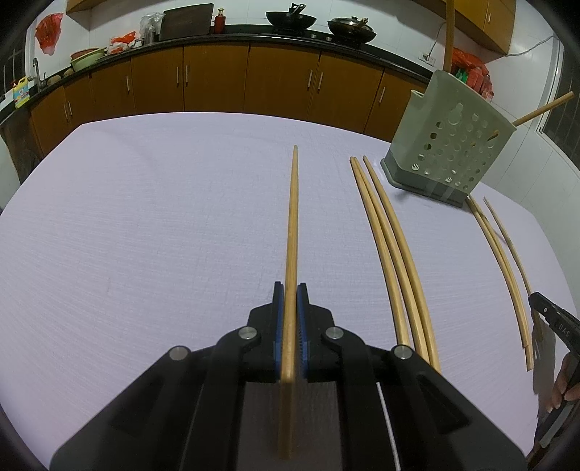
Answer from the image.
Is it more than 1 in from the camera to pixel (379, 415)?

Yes

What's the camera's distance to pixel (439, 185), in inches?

9.0

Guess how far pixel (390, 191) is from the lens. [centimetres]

22.9

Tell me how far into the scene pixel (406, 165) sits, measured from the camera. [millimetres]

217

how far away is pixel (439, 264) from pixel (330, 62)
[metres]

1.276

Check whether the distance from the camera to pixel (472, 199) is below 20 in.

Yes

